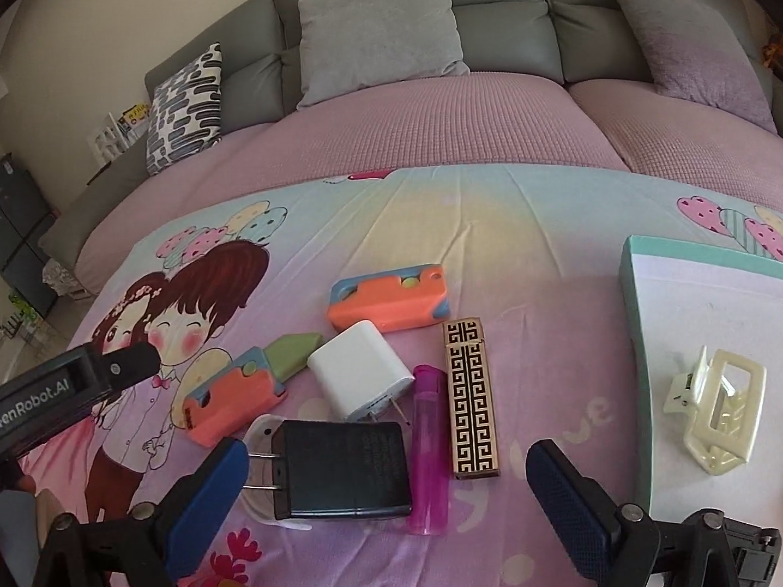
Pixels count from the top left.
In this photo, of the white charger at pixel (361, 376) and the black plug charger at pixel (331, 470), the one closer to the camera is the black plug charger.
A gripper closing on the white charger at pixel (361, 376) needs an opening of about 4.0 centimeters.
The purple lighter at pixel (431, 440) and the white charger at pixel (361, 376) sit about 4.5 centimeters from each other.
The z-distance from the camera to the purple lighter at pixel (431, 440) is 14.3 centimeters.
